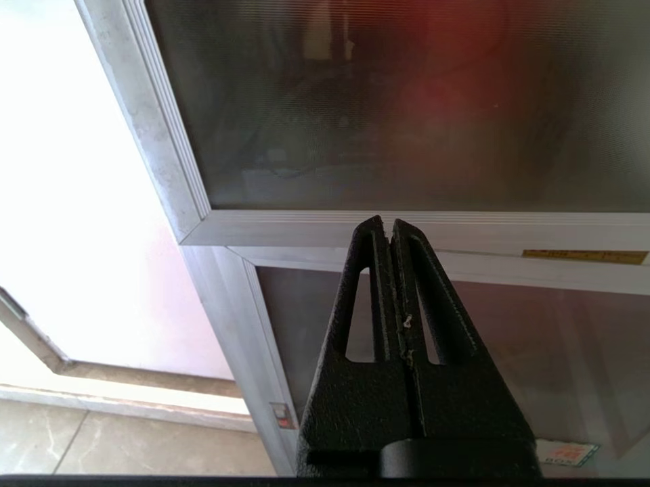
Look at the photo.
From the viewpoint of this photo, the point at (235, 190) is 0.344m away.
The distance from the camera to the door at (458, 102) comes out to 0.241m.
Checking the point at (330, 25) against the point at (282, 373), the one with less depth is the point at (330, 25).
